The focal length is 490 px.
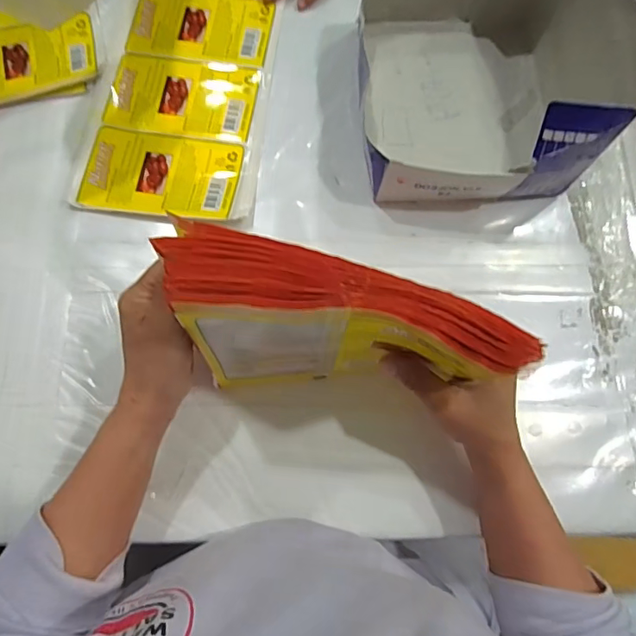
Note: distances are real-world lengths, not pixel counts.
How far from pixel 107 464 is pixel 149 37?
1.358 ft

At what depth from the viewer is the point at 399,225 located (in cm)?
44.2

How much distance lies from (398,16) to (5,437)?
52.9cm

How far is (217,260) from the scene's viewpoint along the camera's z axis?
9.31 inches

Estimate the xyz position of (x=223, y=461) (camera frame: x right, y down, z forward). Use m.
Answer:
(-0.075, 0.113, 0.385)

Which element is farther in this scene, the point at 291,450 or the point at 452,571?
the point at 452,571

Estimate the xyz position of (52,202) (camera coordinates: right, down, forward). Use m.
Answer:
(-0.242, -0.105, 0.434)

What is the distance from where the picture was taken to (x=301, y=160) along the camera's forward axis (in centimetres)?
45.4

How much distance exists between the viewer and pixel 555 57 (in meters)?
0.472

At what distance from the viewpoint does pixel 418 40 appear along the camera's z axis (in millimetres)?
494

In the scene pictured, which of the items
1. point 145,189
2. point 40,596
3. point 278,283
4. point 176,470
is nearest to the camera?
point 278,283

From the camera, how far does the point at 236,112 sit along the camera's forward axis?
0.463 m

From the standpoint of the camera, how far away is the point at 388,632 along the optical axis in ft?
0.769

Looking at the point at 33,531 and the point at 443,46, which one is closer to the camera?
the point at 33,531

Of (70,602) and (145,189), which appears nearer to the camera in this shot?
(70,602)

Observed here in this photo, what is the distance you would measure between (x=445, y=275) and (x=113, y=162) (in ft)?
1.035

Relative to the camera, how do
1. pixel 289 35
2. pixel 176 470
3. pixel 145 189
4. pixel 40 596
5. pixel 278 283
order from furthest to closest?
pixel 289 35 → pixel 145 189 → pixel 176 470 → pixel 40 596 → pixel 278 283

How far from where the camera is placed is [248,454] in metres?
0.387

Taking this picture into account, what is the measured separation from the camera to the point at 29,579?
0.278 metres

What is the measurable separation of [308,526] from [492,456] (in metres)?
0.137

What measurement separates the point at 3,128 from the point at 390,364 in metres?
0.426

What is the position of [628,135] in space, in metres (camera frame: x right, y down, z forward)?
(0.288, -0.169, 0.479)

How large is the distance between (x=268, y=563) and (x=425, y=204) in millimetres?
319
